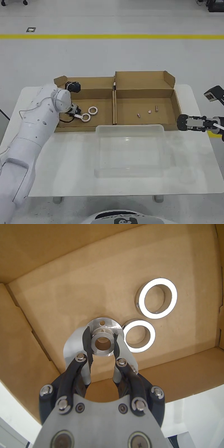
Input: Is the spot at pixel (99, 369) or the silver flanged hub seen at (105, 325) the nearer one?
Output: The silver flanged hub seen at (105, 325).
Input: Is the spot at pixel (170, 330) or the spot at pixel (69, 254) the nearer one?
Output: The spot at pixel (69, 254).
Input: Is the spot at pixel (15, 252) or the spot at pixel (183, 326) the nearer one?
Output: The spot at pixel (15, 252).
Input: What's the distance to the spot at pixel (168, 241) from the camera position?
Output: 12.4 cm.
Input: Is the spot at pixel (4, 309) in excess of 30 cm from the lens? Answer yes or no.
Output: No.
